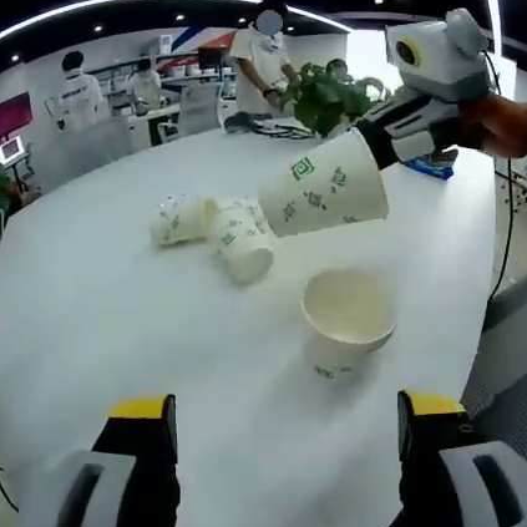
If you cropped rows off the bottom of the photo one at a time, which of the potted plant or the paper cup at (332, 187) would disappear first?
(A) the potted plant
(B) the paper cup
(B)
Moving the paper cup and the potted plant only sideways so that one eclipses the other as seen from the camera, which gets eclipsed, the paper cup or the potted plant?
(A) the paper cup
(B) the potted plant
(B)
